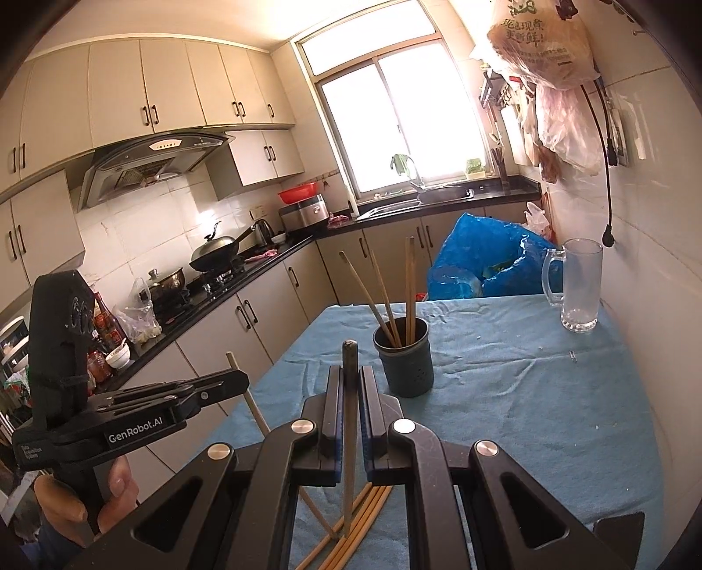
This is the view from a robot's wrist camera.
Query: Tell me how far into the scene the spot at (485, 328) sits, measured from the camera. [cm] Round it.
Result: I'd say 47 centimeters.
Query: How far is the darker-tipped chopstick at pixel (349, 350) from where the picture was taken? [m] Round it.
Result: The darker-tipped chopstick at pixel (349, 350) sits about 0.12 meters away.
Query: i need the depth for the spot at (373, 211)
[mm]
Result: Around 1903 millimeters.
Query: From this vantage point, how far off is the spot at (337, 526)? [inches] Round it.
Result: About 9 inches from the camera.
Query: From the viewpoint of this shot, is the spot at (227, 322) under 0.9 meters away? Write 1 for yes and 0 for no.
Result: 0
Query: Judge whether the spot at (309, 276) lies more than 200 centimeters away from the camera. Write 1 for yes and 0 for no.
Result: 0
